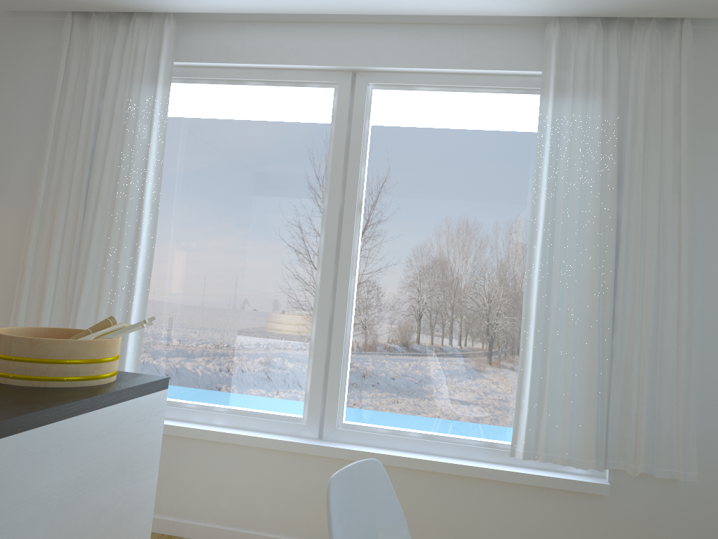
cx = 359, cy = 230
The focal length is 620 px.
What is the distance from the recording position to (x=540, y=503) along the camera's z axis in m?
2.86

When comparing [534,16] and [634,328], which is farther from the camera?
[534,16]

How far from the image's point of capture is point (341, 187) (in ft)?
10.7

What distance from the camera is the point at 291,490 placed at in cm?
306

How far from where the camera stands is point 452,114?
322 cm

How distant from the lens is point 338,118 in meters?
3.29

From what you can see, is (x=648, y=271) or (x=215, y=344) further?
(x=215, y=344)

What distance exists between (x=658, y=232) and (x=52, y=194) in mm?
3099

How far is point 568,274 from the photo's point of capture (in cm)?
287

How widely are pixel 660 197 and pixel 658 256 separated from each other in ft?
0.90

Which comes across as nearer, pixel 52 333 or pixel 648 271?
pixel 52 333

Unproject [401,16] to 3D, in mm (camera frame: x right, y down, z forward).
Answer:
(220, -1110, 3225)

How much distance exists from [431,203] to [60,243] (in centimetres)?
200

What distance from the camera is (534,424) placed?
282 centimetres

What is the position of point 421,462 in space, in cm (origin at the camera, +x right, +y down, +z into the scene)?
(29, 109, 292)

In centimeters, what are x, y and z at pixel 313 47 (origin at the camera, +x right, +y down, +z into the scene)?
(-24, -97, 330)

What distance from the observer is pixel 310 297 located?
128 inches

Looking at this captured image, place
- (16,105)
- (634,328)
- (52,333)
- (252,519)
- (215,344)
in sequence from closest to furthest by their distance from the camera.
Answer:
(52,333) → (634,328) → (252,519) → (215,344) → (16,105)

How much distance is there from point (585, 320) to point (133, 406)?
1.95 m

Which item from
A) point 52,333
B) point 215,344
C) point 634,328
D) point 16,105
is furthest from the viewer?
point 16,105

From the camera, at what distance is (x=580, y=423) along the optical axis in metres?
2.76

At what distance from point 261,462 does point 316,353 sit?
0.60m

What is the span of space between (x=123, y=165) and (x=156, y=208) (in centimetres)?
28
